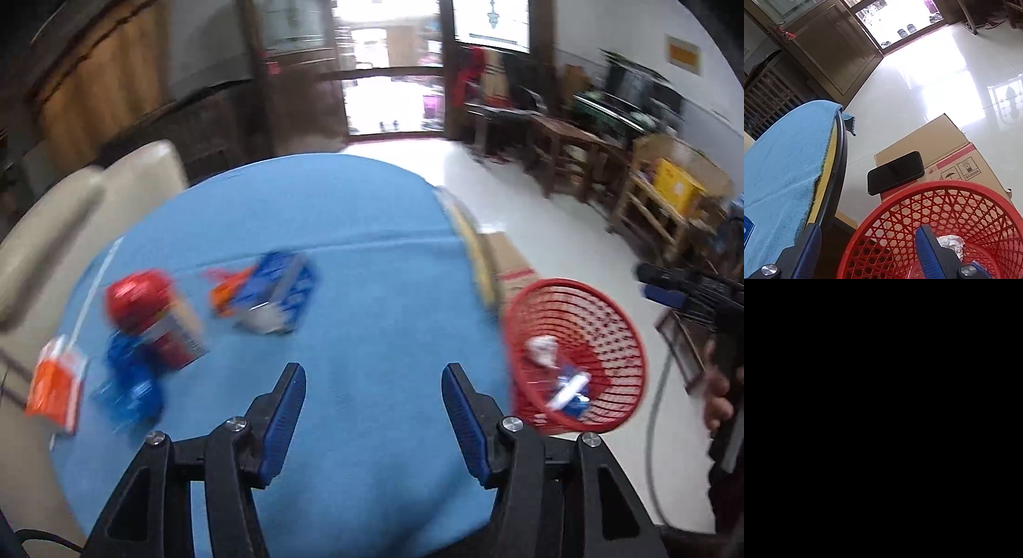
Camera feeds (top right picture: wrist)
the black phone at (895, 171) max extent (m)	0.144
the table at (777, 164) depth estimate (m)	0.520
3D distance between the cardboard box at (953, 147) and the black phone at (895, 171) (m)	0.147
